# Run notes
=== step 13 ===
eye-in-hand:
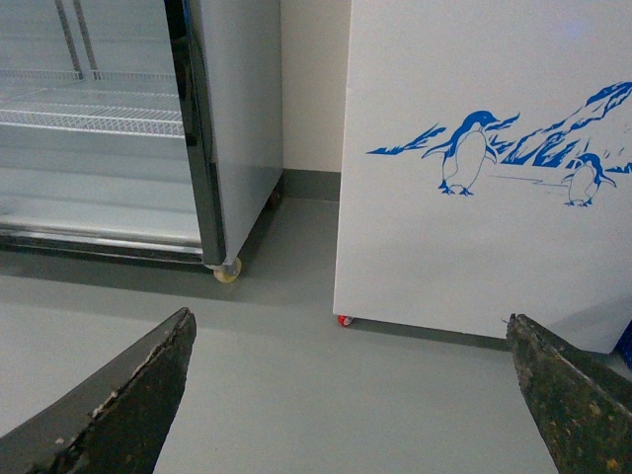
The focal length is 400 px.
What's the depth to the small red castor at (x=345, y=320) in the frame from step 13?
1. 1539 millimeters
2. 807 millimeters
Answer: 2.
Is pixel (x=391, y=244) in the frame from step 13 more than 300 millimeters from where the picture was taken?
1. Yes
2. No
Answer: 1.
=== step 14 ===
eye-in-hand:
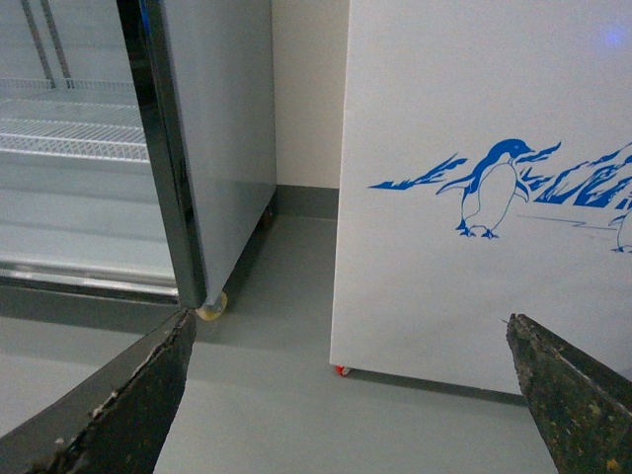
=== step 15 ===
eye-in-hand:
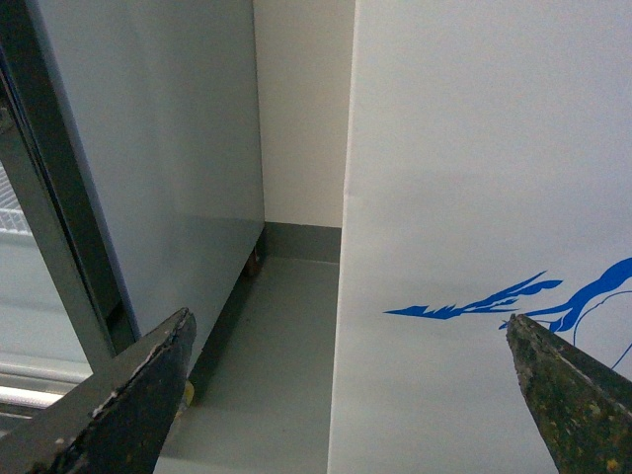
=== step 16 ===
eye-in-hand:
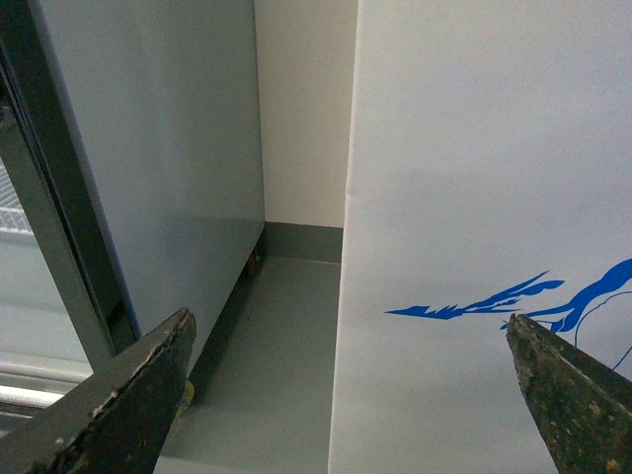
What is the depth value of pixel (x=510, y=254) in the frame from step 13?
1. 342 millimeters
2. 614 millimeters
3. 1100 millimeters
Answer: 2.
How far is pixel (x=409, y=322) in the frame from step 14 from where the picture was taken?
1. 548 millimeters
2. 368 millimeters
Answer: 1.
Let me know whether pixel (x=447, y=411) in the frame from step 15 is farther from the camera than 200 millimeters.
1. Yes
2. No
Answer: 1.
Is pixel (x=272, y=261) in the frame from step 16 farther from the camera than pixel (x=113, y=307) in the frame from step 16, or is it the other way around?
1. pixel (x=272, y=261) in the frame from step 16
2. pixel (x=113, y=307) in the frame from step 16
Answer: 1.
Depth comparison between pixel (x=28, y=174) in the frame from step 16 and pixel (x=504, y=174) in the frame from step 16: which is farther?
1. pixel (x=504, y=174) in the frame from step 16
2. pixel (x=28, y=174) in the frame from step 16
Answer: 2.
